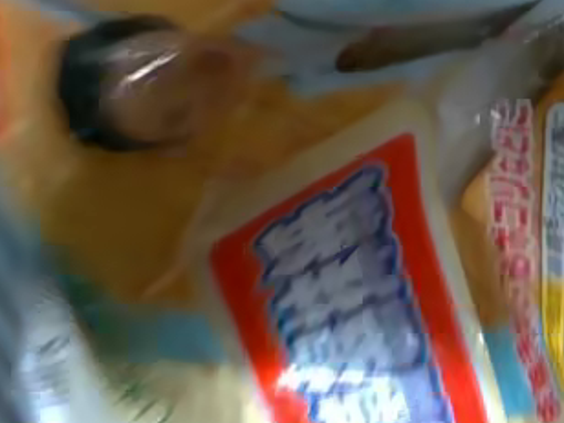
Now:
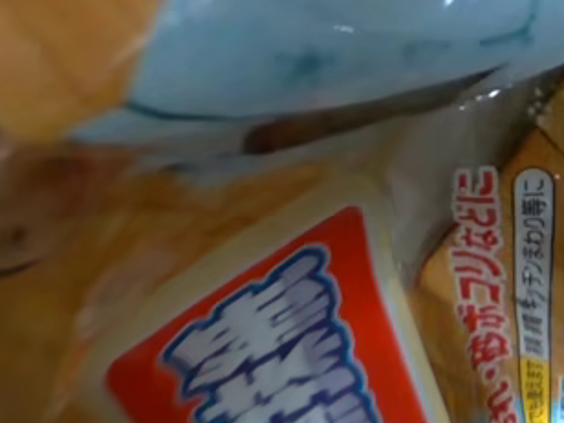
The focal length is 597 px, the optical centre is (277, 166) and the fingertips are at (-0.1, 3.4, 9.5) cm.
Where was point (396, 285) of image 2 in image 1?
[439, 206]
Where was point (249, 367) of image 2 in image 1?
[316, 266]
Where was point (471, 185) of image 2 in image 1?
[509, 116]
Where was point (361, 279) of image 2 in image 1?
[410, 198]
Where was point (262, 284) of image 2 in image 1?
[332, 193]
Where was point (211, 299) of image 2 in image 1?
[294, 199]
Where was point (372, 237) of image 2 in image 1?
[422, 161]
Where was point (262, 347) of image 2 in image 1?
[327, 249]
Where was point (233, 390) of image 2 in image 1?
[302, 285]
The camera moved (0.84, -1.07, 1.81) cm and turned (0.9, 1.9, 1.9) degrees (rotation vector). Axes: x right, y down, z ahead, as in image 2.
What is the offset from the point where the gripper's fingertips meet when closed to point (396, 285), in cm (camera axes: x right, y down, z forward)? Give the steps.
In image 1: (439, 206)
Lens distortion: small
With the camera's turn undone = (439, 206) rotated by (-0.9, -1.9, -1.9) degrees = (419, 210)
Parallax in y = 210 - 285 = -75 px
Pixels from centre = 210 - 166 = 44 px
Depth = (focal length * move down - pixels from centre * move ahead) / parallax = (597 * (-1.07) - 44 * 1.81) / (-75) = (-638.79 - 79.64) / (-75) = -718.43 / (-75) = 9.6 cm
Right of the camera = (x - centre x) * depth / focal length = (396 - 277) * 9.6 / 597 = 1.9 cm
Down from the camera = (y - centre y) * depth / focal length = (285 - 166) * 9.6 / 597 = 1.9 cm
Offset = (right, down, depth) - fingertips = (1.9, 1.9, 9.6) - (-0.1, 3.4, 9.5) = (2.0, -1.5, 0.1) cm
Between the fingers? maybe
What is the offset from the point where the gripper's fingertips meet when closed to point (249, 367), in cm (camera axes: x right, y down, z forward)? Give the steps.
In image 1: (316, 266)
Lens distortion: small
With the camera's turn undone = (316, 266) rotated by (-0.9, -1.9, -1.9) degrees = (300, 274)
Parallax in y = 274 - 367 = -93 px
Pixels from centre = 274 - 166 = 108 px
Depth = (focal length * move down - pixels from centre * move ahead) / parallax = (597 * (-1.07) - 108 * 1.81) / (-93) = (-638.79 - 195.48) / (-93) = -834.27 / (-93) = 9.0 cm
Right of the camera = (x - centre x) * depth / focal length = (249 - 277) * 9.0 / 597 = -0.4 cm
Down from the camera = (y - centre y) * depth / focal length = (367 - 166) * 9.0 / 597 = 3.0 cm
Offset = (right, down, depth) - fingertips = (-0.4, 3.0, 9.0) - (-0.1, 3.4, 9.5) = (-0.3, -0.4, -0.5) cm
Between the fingers? yes
